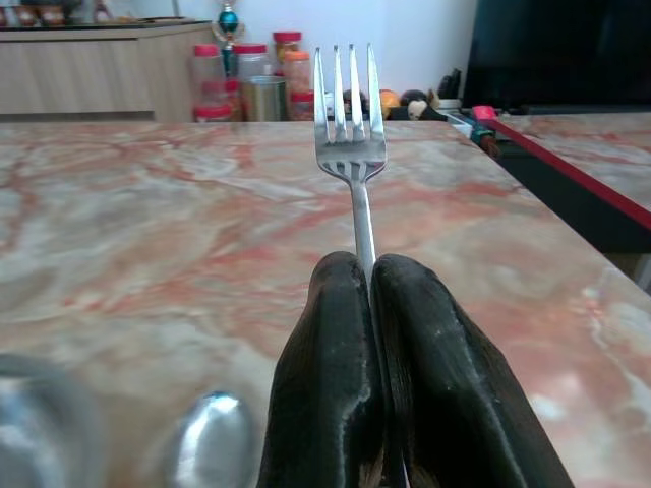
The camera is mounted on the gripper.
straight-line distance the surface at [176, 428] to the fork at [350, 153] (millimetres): 178
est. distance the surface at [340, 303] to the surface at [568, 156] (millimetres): 678
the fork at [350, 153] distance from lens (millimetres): 138
